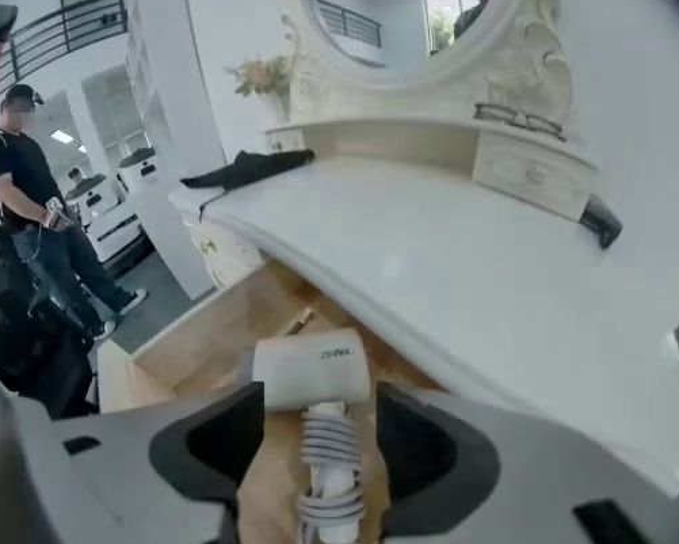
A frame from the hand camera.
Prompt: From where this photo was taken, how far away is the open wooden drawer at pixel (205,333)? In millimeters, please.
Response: 212mm

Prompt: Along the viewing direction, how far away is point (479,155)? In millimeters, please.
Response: 250mm

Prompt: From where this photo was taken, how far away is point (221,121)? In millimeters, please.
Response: 836mm

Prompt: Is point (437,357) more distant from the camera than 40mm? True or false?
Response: true

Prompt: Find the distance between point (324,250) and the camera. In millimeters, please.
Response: 169mm

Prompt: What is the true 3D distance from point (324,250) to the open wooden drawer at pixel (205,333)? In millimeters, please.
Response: 181mm

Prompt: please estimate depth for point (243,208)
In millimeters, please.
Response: 263mm

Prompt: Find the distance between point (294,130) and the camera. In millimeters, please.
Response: 447mm

